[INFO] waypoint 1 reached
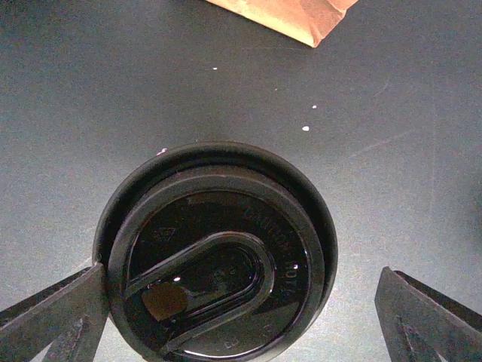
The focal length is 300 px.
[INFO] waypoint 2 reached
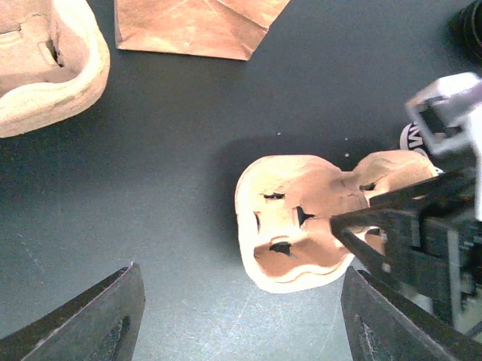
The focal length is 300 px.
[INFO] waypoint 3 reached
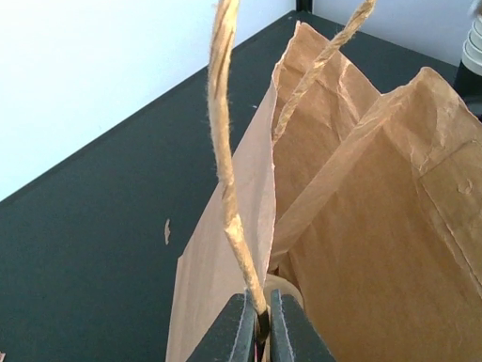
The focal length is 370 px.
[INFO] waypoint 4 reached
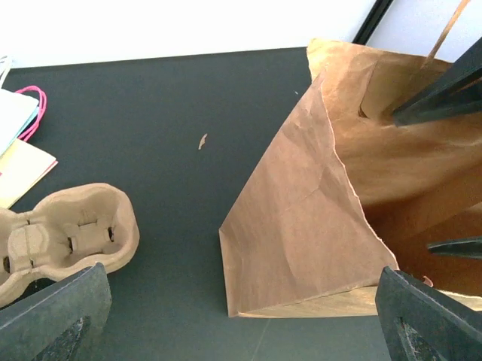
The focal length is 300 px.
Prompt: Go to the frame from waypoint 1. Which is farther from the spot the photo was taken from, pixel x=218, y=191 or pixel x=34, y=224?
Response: Pixel x=34, y=224

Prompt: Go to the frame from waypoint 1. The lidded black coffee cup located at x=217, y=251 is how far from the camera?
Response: Approx. 99 mm

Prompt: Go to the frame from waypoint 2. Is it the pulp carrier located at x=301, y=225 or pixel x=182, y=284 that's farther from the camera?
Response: The pulp carrier located at x=301, y=225

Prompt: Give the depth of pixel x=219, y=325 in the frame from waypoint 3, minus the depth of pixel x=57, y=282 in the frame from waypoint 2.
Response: -141 mm

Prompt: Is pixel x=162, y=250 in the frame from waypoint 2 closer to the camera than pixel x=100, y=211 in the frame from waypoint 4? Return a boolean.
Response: True

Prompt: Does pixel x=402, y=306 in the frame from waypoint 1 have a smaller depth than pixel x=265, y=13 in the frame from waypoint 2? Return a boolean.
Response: True

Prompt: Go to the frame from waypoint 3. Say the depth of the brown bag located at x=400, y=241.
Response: Approx. 247 mm

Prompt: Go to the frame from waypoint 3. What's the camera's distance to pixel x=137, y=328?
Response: Approx. 424 mm

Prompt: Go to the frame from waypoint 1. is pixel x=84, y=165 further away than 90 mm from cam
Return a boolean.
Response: True

